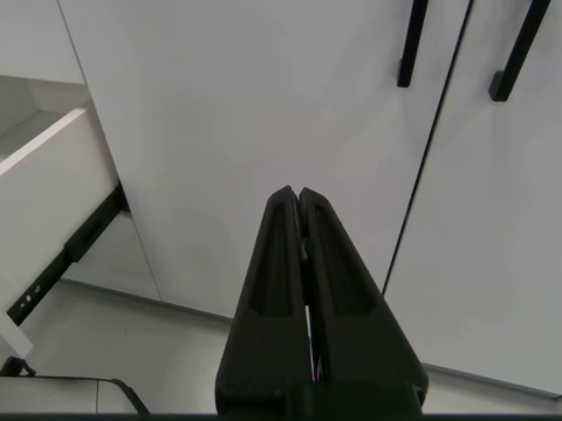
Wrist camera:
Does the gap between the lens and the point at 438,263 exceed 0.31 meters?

yes

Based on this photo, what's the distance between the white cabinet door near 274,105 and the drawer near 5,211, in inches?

Approximately 11.9 inches.

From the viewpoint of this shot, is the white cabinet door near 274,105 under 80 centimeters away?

yes

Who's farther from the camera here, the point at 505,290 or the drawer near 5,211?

The point at 505,290 is the farther one.

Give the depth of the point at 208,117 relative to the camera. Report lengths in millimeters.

The camera is 417 millimeters from the point at 208,117.

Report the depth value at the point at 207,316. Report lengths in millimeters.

It's roughly 807 millimeters from the lens.

